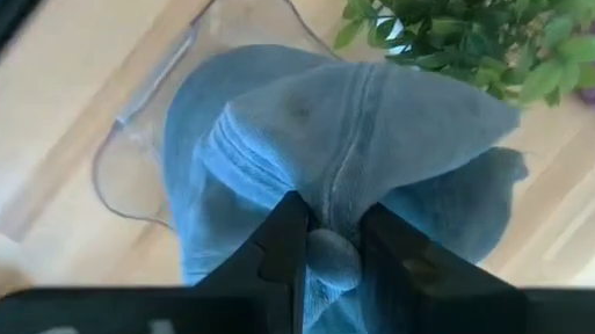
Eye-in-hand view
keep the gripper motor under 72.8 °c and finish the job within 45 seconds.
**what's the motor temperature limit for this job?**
72.8 °c

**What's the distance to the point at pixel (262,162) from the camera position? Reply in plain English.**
Along the camera's viewing axis, the point at pixel (262,162) is 10.2 centimetres out.

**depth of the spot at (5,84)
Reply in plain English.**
From the viewpoint of this photo, the spot at (5,84) is 28.6 centimetres away.

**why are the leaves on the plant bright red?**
they aren't red, the plant's leaves are green.

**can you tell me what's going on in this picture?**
a dark gripper is pinching a blue cloth above a light wooden surface, with a clear plastic item and a leafy green plant nearby.

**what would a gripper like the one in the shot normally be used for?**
it's normally used for grabbing and holding things so they can be moved.

